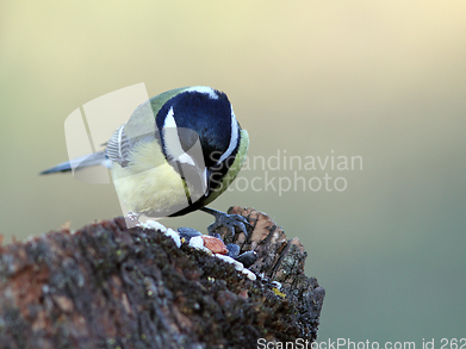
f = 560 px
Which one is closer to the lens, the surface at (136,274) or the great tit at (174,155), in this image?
the surface at (136,274)
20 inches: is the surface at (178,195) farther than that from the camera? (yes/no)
no
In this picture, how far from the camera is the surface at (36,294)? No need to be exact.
13 centimeters
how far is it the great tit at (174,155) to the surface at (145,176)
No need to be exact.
2 centimeters
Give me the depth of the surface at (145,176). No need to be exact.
25 centimeters
